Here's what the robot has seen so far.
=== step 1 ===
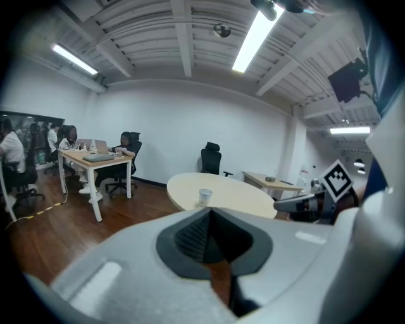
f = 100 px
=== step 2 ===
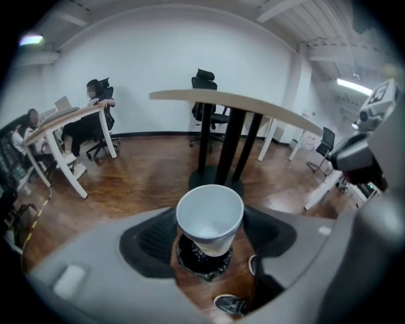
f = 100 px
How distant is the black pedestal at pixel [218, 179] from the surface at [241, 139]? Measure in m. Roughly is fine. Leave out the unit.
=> 1.7
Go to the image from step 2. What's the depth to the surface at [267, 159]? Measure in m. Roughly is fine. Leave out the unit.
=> 1.5
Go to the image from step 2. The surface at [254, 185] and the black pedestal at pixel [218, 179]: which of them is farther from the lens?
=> surface at [254, 185]
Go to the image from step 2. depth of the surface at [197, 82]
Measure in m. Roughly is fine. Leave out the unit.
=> 1.1
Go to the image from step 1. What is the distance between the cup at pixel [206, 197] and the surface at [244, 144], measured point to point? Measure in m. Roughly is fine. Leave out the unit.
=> 1.8
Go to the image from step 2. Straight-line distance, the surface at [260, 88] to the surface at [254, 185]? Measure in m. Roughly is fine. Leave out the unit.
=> 1.8
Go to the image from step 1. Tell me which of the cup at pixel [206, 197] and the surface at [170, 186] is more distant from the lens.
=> surface at [170, 186]
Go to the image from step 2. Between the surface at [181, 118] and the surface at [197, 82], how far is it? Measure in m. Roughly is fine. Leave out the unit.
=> 0.6
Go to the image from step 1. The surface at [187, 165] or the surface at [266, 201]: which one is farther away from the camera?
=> surface at [187, 165]
